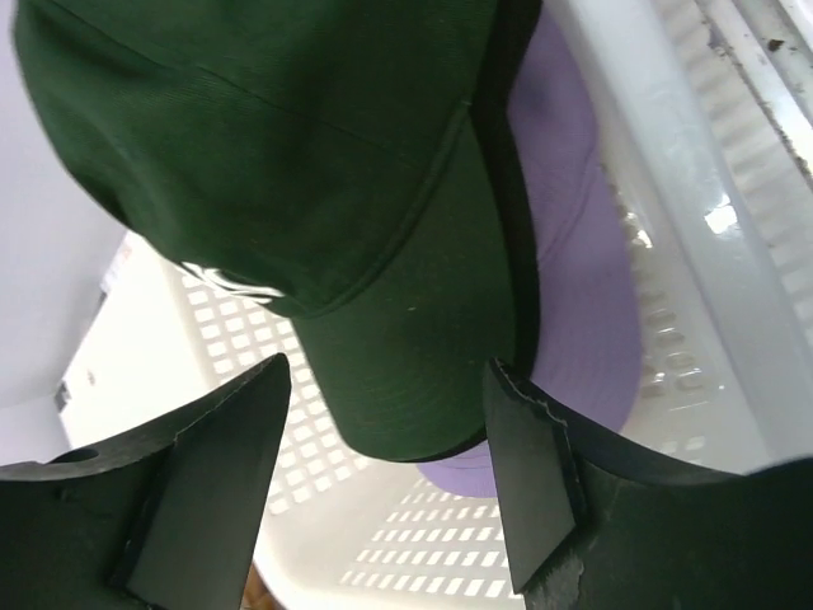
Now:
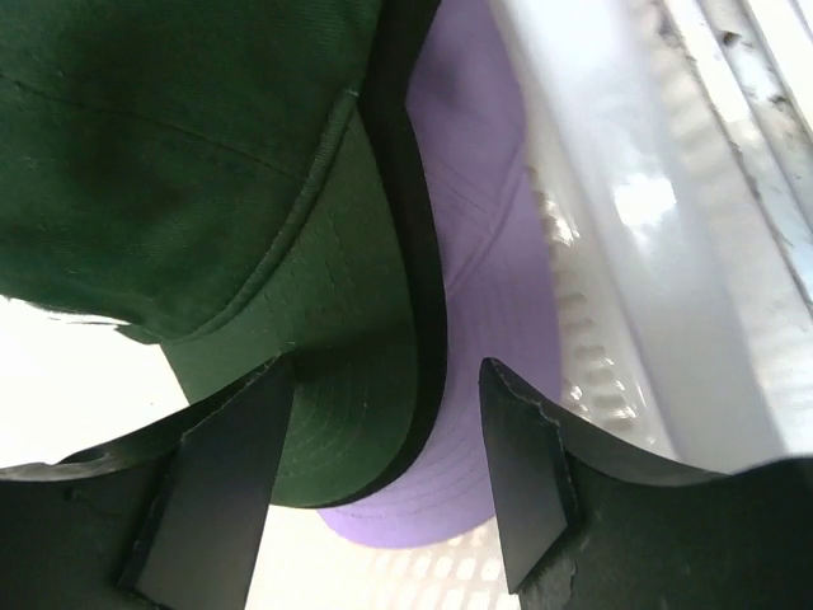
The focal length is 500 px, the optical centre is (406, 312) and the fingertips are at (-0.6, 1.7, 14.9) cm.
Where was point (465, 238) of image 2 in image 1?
[553, 219]
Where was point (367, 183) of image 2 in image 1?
[476, 174]
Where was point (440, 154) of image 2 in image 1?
[531, 153]
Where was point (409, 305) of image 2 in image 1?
[508, 273]
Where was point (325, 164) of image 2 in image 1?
[444, 159]
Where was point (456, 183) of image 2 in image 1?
[544, 176]
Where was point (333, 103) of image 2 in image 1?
[451, 111]
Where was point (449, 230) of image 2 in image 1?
[540, 213]
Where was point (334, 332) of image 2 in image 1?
[446, 298]
